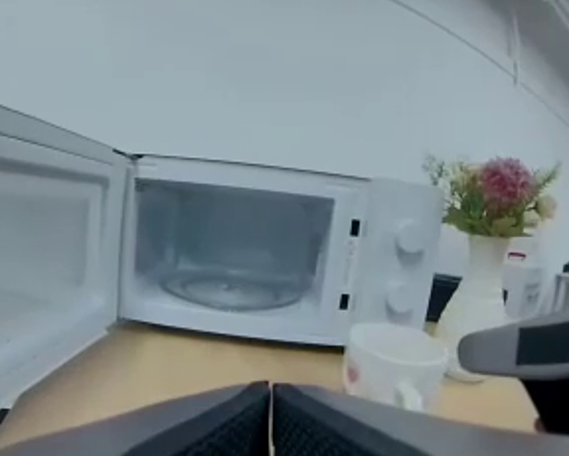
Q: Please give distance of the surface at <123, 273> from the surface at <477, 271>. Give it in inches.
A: 19.5 in
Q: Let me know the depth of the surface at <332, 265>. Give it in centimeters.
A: 40.3 cm
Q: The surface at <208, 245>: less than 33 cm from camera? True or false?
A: false
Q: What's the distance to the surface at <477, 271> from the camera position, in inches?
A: 14.6 in
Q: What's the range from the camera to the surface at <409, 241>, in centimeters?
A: 35.8 cm
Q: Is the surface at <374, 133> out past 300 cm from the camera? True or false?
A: false
